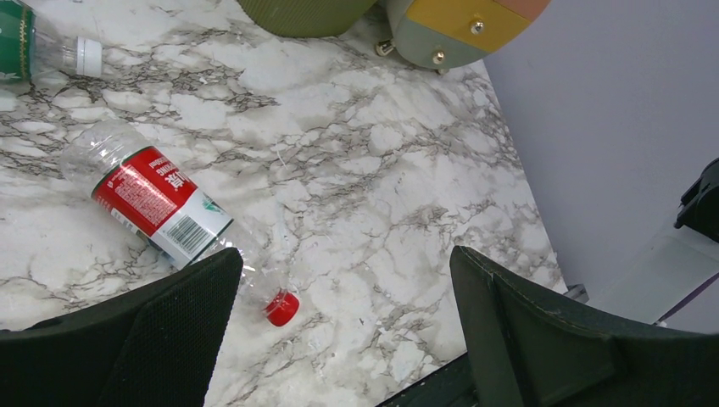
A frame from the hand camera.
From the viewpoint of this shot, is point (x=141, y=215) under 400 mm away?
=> Yes
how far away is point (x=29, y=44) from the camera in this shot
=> Approximately 271 mm
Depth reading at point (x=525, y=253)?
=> Approximately 697 mm
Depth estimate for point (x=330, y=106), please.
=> Approximately 512 mm
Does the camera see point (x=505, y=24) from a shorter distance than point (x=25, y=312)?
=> No
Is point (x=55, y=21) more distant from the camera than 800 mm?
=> No
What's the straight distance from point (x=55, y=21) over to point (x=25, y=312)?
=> Approximately 263 mm
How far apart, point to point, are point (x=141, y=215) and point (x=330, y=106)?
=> Approximately 300 mm
